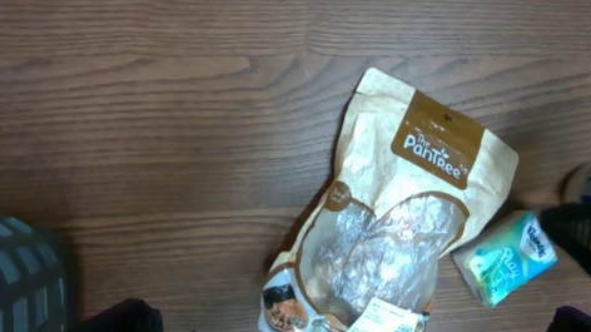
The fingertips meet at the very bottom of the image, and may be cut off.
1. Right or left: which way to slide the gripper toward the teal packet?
right
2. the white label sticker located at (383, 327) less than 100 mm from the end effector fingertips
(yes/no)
no
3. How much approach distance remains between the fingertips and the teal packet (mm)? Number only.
199
